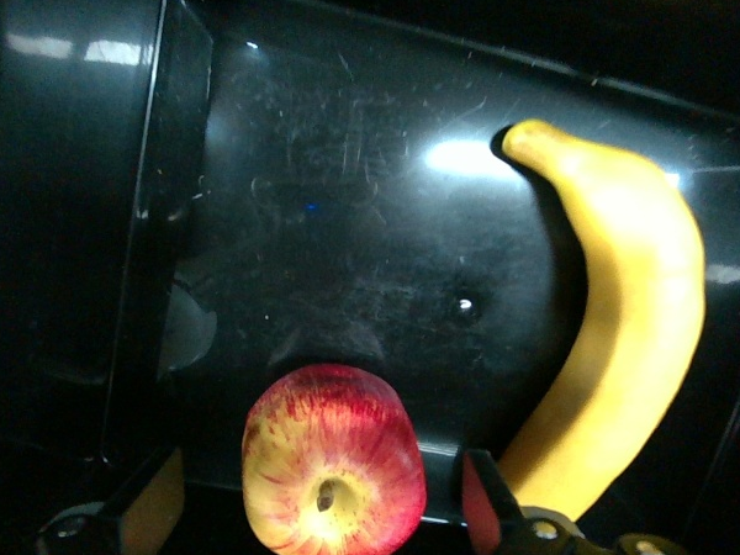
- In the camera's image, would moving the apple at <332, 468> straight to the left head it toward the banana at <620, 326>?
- no
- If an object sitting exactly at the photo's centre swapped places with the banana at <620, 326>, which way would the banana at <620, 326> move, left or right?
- left
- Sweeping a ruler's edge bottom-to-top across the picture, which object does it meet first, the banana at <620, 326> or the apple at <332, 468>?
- the apple
